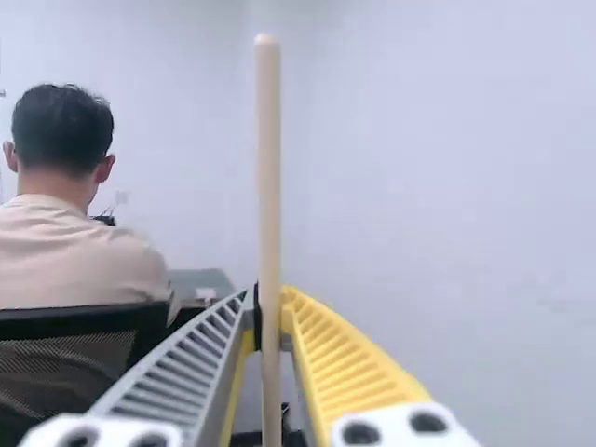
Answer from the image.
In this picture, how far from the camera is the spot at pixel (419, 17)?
Roughly 101.4 cm from the viewpoint.

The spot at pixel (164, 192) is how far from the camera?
Around 167.4 cm.

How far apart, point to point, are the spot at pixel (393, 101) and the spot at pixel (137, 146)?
101.3 cm

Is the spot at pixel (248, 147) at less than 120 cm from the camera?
no

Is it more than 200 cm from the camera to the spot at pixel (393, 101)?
no

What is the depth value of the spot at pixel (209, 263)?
Roughly 171.8 cm from the viewpoint.

